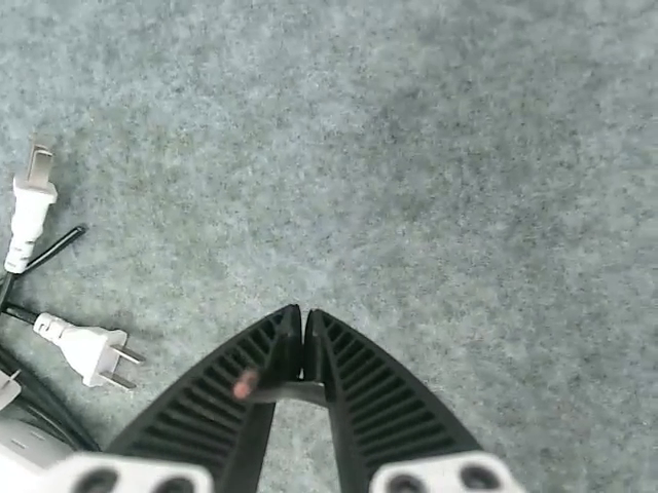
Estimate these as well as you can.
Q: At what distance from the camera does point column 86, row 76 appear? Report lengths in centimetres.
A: Maybe 20.6 centimetres.
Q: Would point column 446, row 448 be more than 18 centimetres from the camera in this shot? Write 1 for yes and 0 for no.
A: 0
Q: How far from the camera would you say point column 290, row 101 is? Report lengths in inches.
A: Estimated at 7.8 inches.
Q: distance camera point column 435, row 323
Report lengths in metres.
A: Estimated at 0.202 metres.
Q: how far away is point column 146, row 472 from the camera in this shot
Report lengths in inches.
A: The depth is 2.9 inches.
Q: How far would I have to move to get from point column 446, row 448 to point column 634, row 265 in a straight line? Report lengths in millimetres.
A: The distance is about 154 millimetres.
